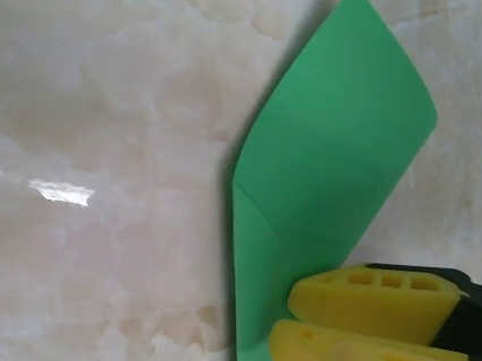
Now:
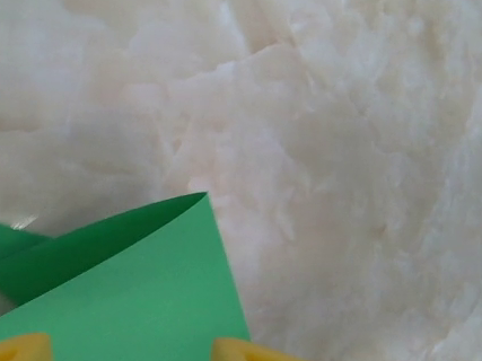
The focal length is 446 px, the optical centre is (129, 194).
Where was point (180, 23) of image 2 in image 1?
out of view
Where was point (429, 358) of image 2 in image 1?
hidden
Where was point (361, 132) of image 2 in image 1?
[474, 111]
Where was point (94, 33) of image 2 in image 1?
out of view
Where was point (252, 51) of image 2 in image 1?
[420, 17]
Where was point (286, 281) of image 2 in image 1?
[401, 224]
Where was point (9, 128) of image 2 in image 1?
[267, 32]
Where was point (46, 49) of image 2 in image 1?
out of view
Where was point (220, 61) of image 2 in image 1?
[400, 19]
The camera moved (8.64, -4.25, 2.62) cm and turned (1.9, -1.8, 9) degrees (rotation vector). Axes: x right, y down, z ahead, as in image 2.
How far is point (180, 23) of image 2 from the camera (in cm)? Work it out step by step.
Same point in image 1: out of view, so can't triangulate
Depth ≈ 17.6 cm
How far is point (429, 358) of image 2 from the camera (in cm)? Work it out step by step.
Same point in image 1: hidden, so can't triangulate
Depth ≈ 30.0 cm
